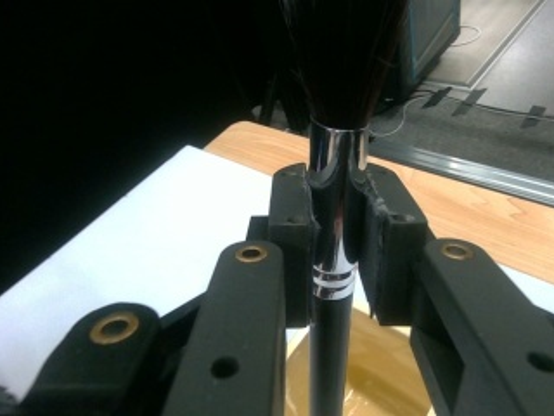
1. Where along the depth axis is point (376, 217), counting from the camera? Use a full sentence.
The distance between the lens and point (376, 217) is 0.08 m.
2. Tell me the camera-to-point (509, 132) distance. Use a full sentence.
From the viewpoint of this photo, point (509, 132) is 1.36 m away.
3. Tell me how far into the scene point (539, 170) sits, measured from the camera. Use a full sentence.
Relative to the camera, point (539, 170) sits at a depth of 1.21 m.
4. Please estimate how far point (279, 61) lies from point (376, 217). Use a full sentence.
The 3D distance between point (279, 61) and point (376, 217) comes to 1.49 m.
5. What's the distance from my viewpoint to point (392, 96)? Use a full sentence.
Along the camera's viewing axis, point (392, 96) is 1.64 m out.
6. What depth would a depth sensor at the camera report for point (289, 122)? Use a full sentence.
Point (289, 122) has a depth from the camera of 1.62 m.
